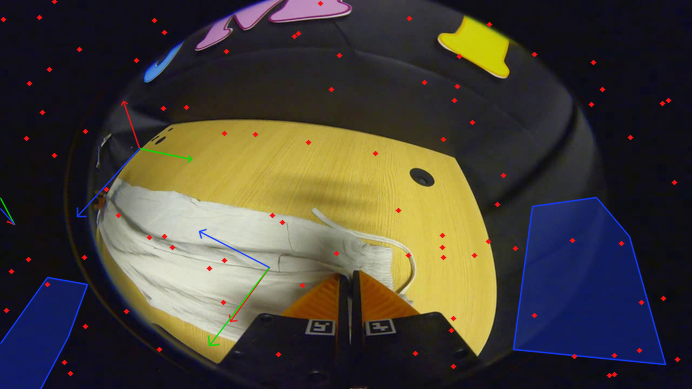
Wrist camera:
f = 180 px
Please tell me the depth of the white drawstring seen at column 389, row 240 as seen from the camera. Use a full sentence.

Measured from the camera, the white drawstring seen at column 389, row 240 is 22.5 cm away.

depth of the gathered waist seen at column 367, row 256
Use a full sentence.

From the viewpoint of this photo, the gathered waist seen at column 367, row 256 is 19.4 cm away.

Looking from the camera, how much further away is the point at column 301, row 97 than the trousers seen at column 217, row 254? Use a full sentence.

Behind the trousers seen at column 217, row 254, at a greater camera distance, sits the point at column 301, row 97, by 21.6 cm.

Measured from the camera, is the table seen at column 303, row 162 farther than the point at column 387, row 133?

No.

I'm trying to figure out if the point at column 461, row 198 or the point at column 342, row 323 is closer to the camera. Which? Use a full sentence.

Of the two, the point at column 461, row 198 and the point at column 342, row 323, the one nearest the camera is the point at column 342, row 323.

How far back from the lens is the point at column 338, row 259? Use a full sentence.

In this image, the depth of the point at column 338, row 259 is roughly 18.6 cm.

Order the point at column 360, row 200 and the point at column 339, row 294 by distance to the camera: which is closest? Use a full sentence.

From the camera's viewpoint, the closer of the point at column 360, row 200 and the point at column 339, row 294 is the point at column 339, row 294.

